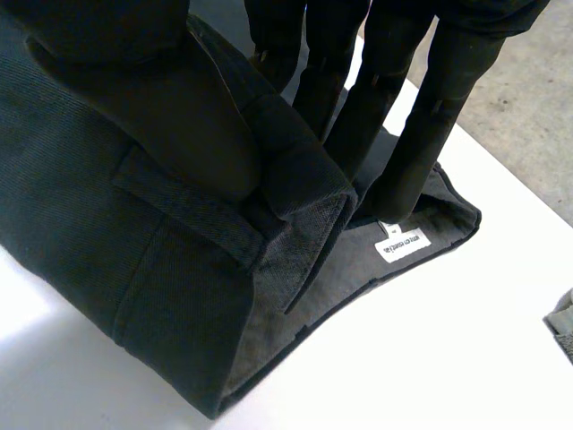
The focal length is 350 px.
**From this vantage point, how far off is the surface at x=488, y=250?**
~35.3 cm

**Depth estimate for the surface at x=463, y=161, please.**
~51.5 cm

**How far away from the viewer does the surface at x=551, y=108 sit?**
~57.9 cm

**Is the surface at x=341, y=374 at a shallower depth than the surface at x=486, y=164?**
Yes

